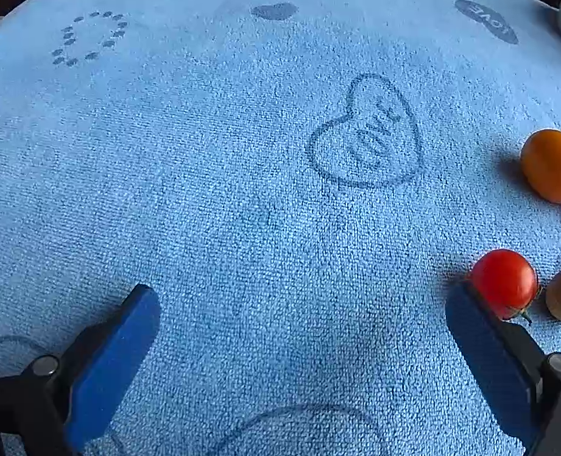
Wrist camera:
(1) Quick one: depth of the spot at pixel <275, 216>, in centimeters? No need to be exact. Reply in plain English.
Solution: The camera is separated from the spot at pixel <275, 216> by 15 centimeters.
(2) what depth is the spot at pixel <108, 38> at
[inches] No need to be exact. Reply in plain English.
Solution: The spot at pixel <108, 38> lies at roughly 8 inches from the camera.
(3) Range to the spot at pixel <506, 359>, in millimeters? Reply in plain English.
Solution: In this image, the depth of the spot at pixel <506, 359> is roughly 74 millimeters.
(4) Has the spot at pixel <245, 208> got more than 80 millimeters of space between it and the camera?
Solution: Yes.
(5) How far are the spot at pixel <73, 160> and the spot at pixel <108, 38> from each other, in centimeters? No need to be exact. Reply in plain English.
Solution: A straight line from the spot at pixel <73, 160> to the spot at pixel <108, 38> would be 10 centimeters long.
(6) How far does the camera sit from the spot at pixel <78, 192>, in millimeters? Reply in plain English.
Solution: The spot at pixel <78, 192> appears at a camera distance of 141 millimeters.
